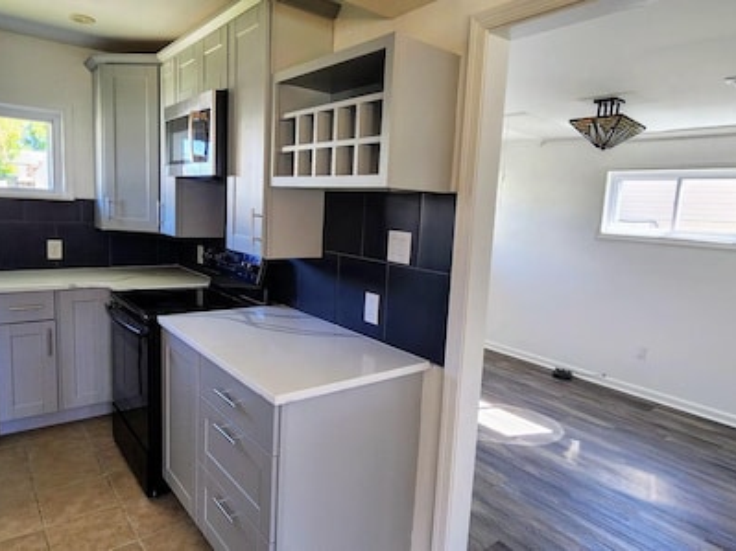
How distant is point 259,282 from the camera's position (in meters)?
2.59

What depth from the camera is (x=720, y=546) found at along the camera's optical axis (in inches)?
90.1

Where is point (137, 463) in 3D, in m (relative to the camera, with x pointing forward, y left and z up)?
(2.43, 1.13, -0.92)

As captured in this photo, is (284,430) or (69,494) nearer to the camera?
(284,430)

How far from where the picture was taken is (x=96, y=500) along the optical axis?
2314 millimetres

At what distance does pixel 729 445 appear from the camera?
3399 millimetres

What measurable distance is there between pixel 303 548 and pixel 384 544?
0.36m

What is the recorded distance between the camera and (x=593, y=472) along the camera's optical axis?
2.86 m

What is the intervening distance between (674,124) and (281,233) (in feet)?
10.5

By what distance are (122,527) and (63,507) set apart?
1.13ft

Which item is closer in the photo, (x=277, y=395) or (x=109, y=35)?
(x=277, y=395)

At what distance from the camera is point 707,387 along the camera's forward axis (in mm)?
3871

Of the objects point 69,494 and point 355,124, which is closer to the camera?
point 355,124

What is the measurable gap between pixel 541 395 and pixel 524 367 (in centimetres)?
77

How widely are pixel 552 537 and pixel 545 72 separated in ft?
7.58

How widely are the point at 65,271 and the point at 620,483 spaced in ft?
11.9

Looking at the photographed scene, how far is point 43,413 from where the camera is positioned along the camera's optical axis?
293 cm

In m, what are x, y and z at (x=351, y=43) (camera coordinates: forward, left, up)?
(2.05, 0.07, 0.96)

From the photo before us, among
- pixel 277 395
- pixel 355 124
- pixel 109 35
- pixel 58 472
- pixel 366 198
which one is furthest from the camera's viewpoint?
pixel 109 35

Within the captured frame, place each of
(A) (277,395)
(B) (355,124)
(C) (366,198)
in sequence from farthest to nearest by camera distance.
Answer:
(C) (366,198)
(B) (355,124)
(A) (277,395)

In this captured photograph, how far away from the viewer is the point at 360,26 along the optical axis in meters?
2.01

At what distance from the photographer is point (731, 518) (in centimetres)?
252

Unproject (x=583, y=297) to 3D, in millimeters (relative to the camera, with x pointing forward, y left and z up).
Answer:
(4629, -1990, -203)
